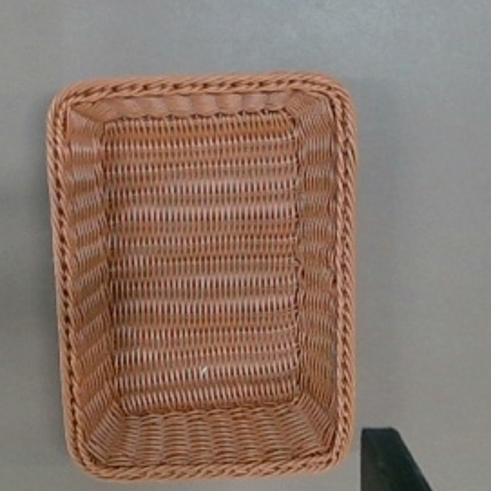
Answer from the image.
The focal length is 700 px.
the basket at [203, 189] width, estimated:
0.247 meters
